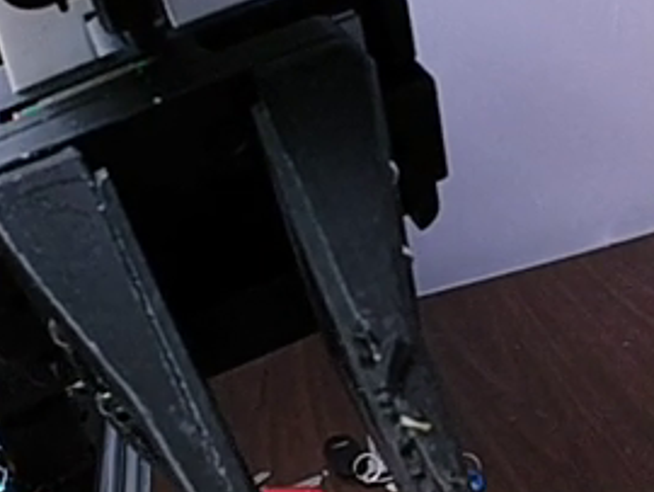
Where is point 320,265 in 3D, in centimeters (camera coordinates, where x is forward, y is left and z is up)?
(11.7, 0.1, -0.3)

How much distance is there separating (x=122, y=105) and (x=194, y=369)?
0.048m

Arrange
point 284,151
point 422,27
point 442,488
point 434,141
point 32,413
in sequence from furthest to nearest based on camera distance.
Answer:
1. point 422,27
2. point 32,413
3. point 434,141
4. point 284,151
5. point 442,488

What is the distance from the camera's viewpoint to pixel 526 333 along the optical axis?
650mm

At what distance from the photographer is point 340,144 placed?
12.6 cm

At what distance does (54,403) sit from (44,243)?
1.493ft

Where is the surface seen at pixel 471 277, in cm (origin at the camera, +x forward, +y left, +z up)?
(81.8, -14.4, -3.2)

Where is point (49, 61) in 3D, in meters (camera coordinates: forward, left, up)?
(0.145, 0.052, 0.034)

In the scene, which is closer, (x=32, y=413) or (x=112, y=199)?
(x=112, y=199)

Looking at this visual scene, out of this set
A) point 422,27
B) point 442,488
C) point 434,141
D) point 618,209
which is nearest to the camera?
point 442,488

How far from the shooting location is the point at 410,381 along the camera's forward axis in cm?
11.0

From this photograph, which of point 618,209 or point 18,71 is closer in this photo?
point 18,71

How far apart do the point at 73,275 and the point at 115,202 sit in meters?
0.013

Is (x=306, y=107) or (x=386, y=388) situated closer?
(x=386, y=388)

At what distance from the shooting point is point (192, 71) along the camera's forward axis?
13.7 cm

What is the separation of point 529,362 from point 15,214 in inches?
21.25

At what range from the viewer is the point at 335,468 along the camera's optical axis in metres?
0.547

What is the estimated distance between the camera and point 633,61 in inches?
29.70

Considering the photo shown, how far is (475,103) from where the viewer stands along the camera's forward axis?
74.3 cm

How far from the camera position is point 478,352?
64.1cm

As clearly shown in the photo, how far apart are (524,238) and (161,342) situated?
2.392 feet

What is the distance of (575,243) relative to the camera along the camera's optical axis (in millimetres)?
825

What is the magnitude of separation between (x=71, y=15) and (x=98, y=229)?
47mm
